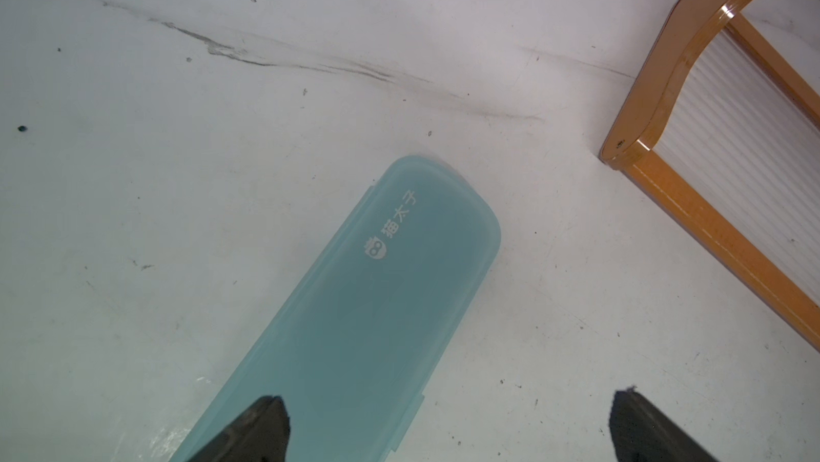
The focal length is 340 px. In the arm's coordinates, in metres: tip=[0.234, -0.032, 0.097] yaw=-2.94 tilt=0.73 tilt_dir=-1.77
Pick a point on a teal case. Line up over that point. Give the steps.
Teal case: at (345, 354)
Going straight down, the gripper lands at: (388, 359)
Offset right in the image ≈ -0.019 m
Offset up in the image ≈ 0.002 m
Image right, in the arm's axes = (cos(yaw), sin(yaw)) = (cos(-2.94), sin(-2.94)) = (-0.980, -0.200)
Image up, in the arm's axes = (-sin(yaw), cos(yaw)) = (0.200, -0.980)
Move = offset right * image right + offset up * image up = -0.019 * (-0.980, -0.200) + 0.002 * (0.200, -0.980) = (0.019, 0.002) m
New position = tip + move = (0.234, -0.032) + (0.019, 0.002) = (0.253, -0.030) m
Distance to move = sqrt(0.019^2 + 0.002^2) = 0.019 m
Lined up to begin with (within 0.02 m)? 0.019 < 0.02, so yes
